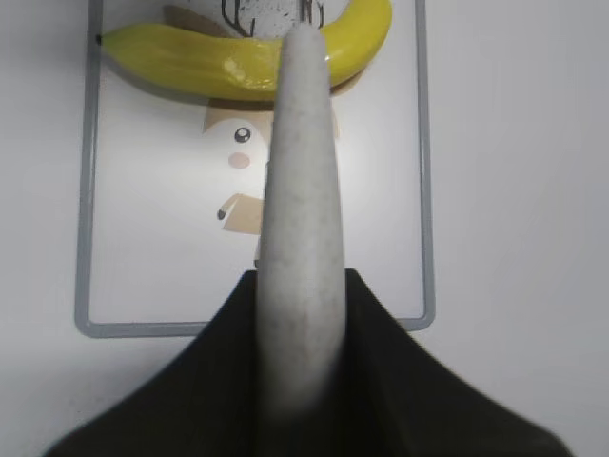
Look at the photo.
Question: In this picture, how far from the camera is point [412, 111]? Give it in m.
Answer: about 0.320m

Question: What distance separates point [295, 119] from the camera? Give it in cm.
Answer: about 11.0cm

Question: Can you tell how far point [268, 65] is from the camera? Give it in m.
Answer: about 0.276m

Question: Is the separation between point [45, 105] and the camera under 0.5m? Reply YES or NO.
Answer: YES

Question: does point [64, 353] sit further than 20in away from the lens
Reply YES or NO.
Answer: NO

